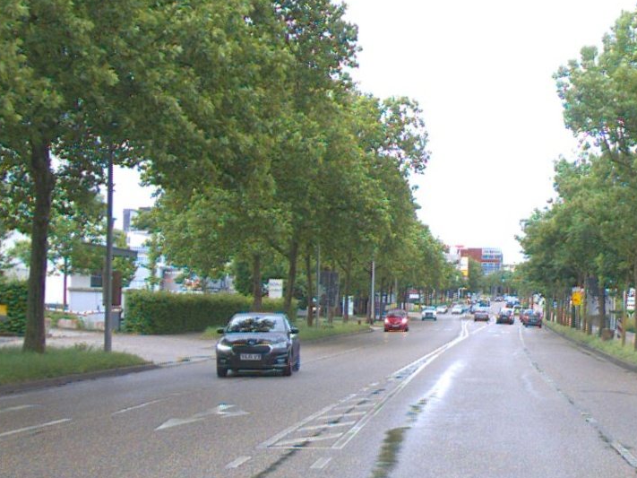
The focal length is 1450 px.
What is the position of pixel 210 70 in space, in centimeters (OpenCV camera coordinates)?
(-197, -299, 2772)

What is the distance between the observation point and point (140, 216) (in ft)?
251

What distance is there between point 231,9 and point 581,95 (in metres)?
17.1

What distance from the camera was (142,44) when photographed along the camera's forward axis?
2573 centimetres

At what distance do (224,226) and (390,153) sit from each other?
47.8 feet

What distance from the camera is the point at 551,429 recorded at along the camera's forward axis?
62.1 feet

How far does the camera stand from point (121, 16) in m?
24.8

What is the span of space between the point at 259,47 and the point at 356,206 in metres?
35.9

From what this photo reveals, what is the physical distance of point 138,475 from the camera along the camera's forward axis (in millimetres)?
13688

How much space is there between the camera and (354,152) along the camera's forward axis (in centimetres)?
6256

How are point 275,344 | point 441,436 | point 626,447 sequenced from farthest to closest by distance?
1. point 275,344
2. point 441,436
3. point 626,447

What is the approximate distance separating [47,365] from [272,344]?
5530mm

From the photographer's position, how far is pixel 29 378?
97.6 feet

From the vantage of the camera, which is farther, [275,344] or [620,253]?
[620,253]

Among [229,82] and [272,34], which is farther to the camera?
[272,34]

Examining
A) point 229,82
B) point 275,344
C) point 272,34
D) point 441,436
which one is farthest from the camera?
point 275,344

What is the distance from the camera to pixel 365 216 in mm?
64703

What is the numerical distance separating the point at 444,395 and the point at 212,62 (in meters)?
7.32

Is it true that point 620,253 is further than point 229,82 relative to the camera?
Yes

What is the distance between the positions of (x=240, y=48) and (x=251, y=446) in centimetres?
1291

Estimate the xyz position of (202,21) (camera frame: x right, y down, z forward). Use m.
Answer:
(-2.00, -3.59, 25.95)

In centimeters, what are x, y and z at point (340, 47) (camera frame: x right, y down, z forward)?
(55, -422, 3405)

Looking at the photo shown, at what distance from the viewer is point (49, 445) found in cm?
1679
